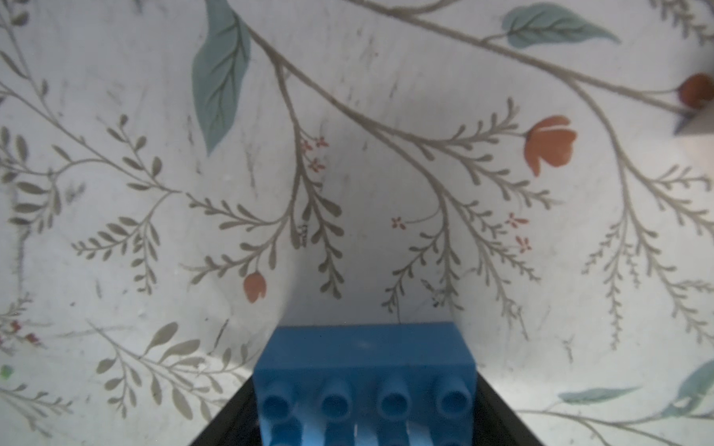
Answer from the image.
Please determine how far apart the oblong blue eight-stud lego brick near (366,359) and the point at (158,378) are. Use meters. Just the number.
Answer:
0.084
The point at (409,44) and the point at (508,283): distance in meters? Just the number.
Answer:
0.076
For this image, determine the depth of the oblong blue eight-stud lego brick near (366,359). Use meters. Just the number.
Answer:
0.078
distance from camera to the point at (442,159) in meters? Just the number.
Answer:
0.081
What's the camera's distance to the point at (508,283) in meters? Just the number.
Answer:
0.088
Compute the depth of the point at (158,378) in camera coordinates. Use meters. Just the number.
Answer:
0.102
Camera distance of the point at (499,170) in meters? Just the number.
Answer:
0.081
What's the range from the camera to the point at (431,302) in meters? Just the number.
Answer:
0.091
